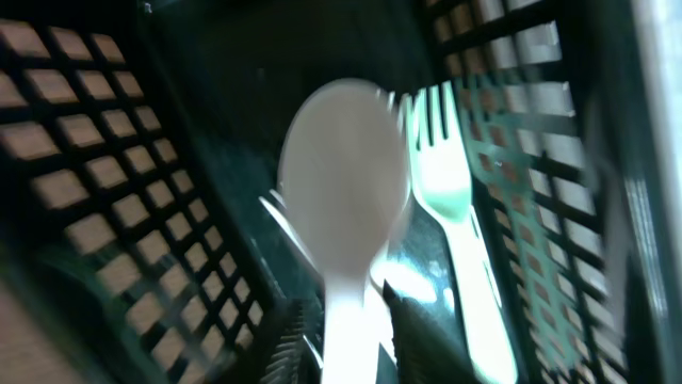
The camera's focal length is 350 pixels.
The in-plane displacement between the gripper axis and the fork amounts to 40 mm to the right and 20 mm up.
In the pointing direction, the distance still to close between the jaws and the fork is 61 mm.
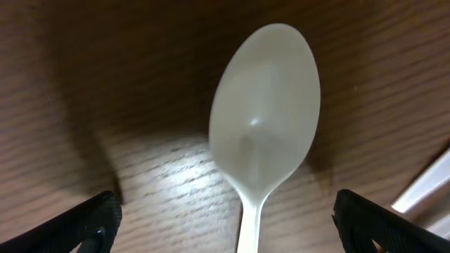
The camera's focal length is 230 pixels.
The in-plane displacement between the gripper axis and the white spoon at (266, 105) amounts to 16 mm to the right and 43 mm up.
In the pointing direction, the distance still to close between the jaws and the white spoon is 9 mm.
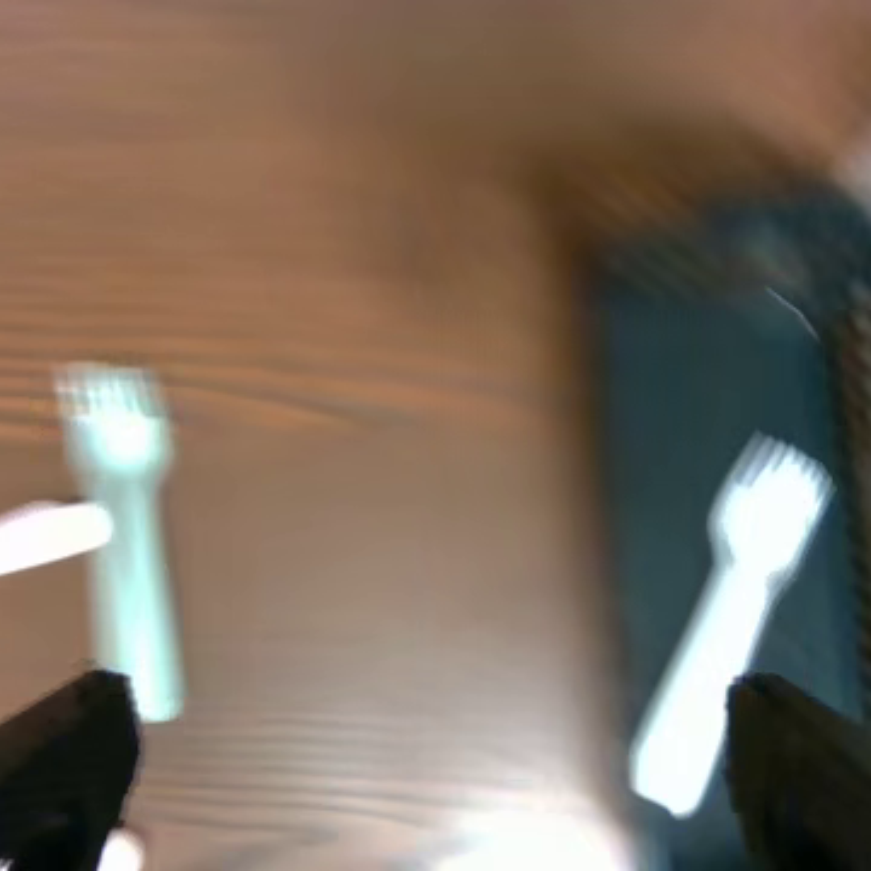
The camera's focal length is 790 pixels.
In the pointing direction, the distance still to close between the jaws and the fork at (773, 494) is 229 mm.
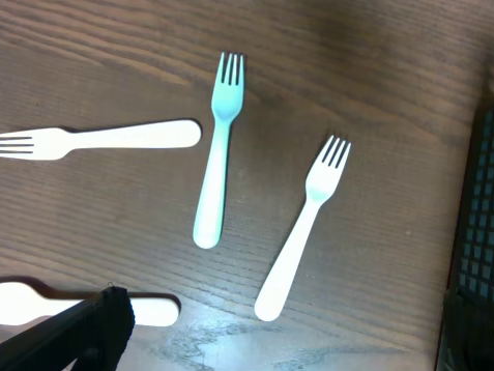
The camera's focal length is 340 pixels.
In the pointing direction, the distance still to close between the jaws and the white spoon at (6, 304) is 126 mm.
